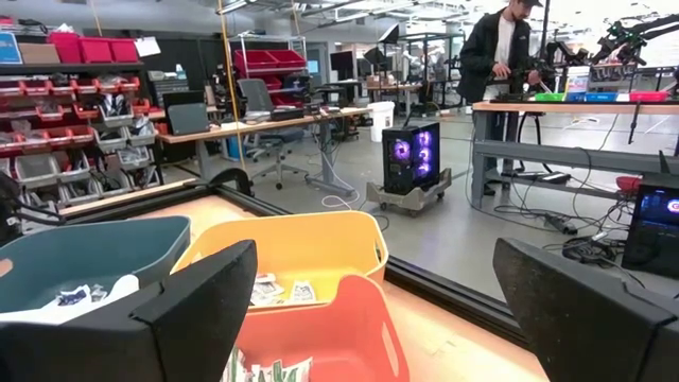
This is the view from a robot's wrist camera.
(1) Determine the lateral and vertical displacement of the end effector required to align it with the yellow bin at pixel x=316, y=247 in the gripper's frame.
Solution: To line the gripper up with the yellow bin at pixel x=316, y=247 in its own frame, it should move 4.1 cm left and 16.7 cm down.
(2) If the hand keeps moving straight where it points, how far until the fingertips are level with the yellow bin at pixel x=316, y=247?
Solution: That'd be 29.5 cm.
